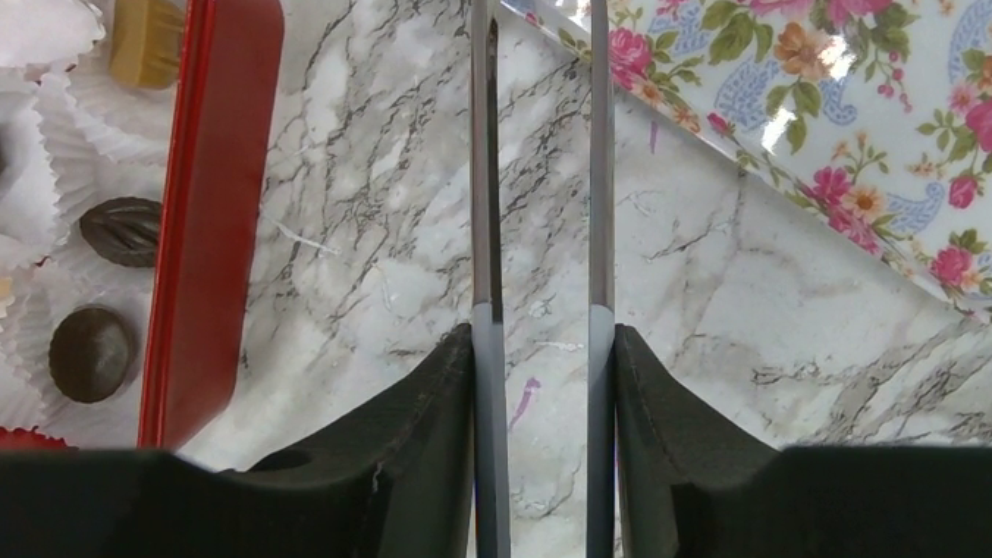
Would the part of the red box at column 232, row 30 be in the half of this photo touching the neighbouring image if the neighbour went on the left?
Yes.
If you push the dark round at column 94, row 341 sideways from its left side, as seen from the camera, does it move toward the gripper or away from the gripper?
Toward the gripper.
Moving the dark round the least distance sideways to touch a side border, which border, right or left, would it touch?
Left.
